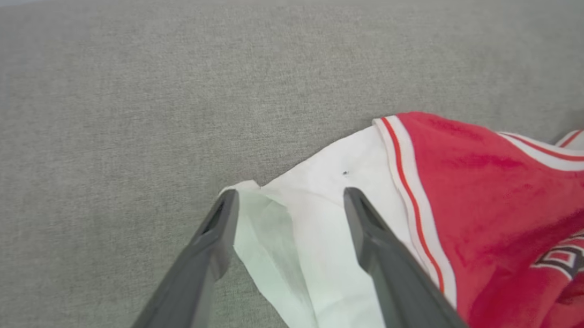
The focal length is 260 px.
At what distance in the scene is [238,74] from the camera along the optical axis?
0.208 meters

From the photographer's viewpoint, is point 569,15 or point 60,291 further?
point 569,15

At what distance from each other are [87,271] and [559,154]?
32.1 centimetres

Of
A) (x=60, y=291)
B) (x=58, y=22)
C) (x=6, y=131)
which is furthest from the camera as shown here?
(x=58, y=22)

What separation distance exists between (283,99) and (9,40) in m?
0.248

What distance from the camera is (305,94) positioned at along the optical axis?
0.670 feet

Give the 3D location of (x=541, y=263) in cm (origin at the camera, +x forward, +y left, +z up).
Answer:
(15.0, -14.8, -5.9)

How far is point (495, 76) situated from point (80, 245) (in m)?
0.343

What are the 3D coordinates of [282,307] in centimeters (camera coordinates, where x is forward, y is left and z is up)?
(15.6, 0.6, -8.4)

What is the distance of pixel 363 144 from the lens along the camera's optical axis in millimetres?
186

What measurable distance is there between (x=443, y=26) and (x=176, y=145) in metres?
0.265

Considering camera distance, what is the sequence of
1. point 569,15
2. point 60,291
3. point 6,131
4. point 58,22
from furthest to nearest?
point 569,15 > point 58,22 > point 6,131 > point 60,291

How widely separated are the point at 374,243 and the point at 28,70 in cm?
28.6

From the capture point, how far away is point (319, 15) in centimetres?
23.9

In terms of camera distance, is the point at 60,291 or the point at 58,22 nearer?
the point at 60,291

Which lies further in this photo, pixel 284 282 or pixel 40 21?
pixel 40 21

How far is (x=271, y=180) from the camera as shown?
18.0cm

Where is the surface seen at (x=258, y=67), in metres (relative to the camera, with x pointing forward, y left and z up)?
(0.211, 0.027, 0.078)

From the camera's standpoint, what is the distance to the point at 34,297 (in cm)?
15.0

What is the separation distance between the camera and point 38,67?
8.01 inches

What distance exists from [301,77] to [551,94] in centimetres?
22.7

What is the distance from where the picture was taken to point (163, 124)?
18.9 cm

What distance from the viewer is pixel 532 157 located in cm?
17.4
